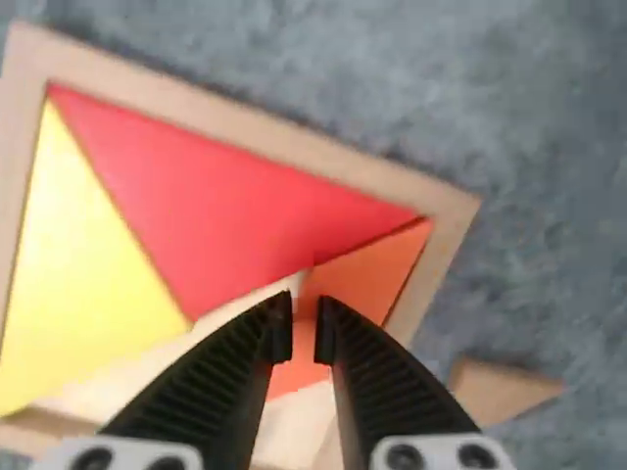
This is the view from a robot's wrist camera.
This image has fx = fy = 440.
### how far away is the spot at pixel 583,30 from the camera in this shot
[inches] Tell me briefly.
About 4.4 in from the camera.

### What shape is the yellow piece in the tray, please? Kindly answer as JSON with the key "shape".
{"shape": "triangle"}

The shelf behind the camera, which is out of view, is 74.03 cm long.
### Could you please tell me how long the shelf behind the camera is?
The shelf behind the camera is 74.03 cm long.

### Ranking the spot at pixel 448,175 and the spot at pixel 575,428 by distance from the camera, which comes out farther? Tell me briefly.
Probably the spot at pixel 575,428.

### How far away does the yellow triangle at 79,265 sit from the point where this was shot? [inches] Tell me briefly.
I'd say 5.1 in.

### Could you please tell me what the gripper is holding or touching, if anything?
A flat orange piece

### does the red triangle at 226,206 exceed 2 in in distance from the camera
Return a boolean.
True

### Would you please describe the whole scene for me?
A dark two-fingered gripper reaches over a shallow light wooden tray with flat, brightly coloured puzzle pieces in it. Part of the tray is still empty, and a small brown piece lies outside it. Everything rests on a mottled grey surface.

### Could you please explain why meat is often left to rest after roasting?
Resting lets the juices settle through the meat, so less runs out when it is carved.

